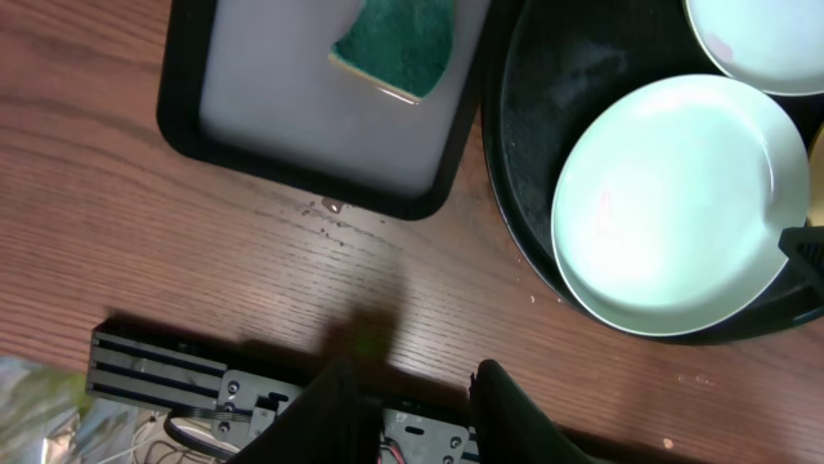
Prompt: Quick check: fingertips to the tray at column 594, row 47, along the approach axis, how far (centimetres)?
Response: 23.7 cm

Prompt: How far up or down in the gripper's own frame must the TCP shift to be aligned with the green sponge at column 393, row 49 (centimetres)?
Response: 6.0 cm up

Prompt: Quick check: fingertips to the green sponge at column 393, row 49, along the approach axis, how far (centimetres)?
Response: 20.4 cm

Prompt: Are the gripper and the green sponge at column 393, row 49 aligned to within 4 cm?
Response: No

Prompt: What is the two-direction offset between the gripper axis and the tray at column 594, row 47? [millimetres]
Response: 121 mm right, 61 mm up

